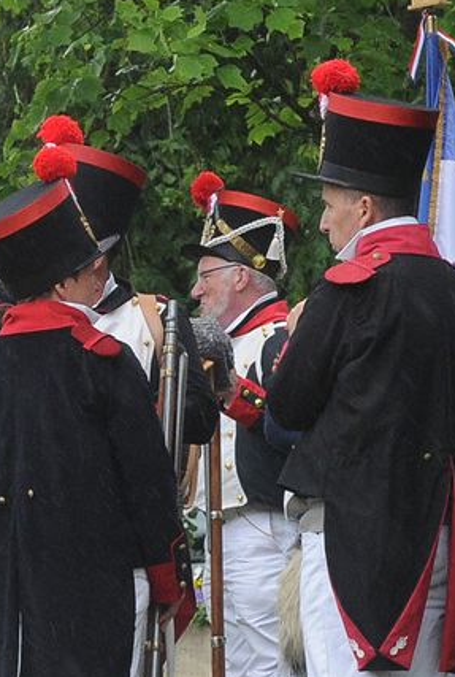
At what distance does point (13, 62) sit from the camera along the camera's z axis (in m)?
29.3

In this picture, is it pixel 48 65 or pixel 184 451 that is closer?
pixel 184 451

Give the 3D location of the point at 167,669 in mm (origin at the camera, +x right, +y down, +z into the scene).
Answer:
(-192, 1056, 14824)

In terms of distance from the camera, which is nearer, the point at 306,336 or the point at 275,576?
the point at 306,336

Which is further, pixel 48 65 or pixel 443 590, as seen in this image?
pixel 48 65

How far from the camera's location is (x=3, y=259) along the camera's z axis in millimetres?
13562

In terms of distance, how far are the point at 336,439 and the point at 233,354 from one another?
13.4 feet

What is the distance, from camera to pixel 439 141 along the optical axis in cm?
1570

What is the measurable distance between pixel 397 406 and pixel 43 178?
1496 mm

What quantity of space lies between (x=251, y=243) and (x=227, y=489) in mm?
999

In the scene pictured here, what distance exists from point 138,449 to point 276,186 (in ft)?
68.7

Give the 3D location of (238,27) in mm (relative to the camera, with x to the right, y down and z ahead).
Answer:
(58, -1632, 24469)

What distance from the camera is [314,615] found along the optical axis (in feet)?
42.7

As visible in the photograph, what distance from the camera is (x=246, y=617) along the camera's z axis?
17564mm

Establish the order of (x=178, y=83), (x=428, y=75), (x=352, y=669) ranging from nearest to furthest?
(x=352, y=669) → (x=428, y=75) → (x=178, y=83)

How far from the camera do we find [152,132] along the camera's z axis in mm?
36668

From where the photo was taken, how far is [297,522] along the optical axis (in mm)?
13624

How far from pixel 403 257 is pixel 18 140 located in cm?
1462

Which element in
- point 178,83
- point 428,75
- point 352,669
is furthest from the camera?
point 178,83

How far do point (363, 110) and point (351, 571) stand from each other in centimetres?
141

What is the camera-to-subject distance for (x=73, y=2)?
85.7 ft

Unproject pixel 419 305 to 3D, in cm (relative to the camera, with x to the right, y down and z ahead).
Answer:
(53, -9, 1294)

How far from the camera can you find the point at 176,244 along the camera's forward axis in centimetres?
3674
